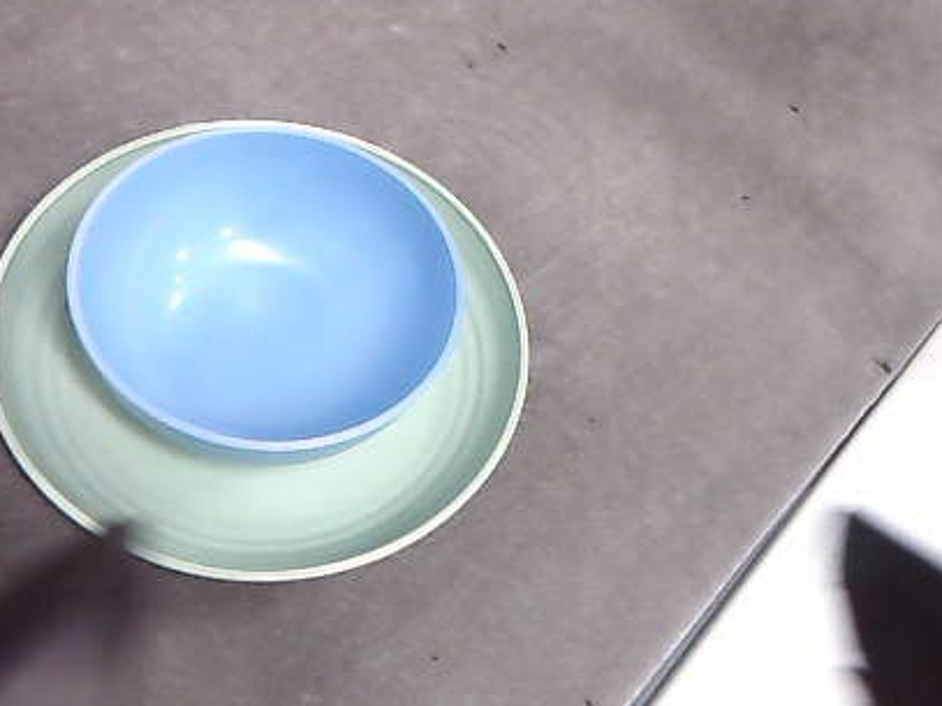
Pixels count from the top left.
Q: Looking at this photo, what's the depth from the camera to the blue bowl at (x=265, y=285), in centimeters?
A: About 42.5cm.
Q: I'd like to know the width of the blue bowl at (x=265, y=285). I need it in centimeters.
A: 14.1cm wide.
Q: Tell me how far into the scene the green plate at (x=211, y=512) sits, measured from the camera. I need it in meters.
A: That's 0.368m.
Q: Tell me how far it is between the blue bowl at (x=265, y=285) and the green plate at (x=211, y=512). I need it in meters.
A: ~0.098m
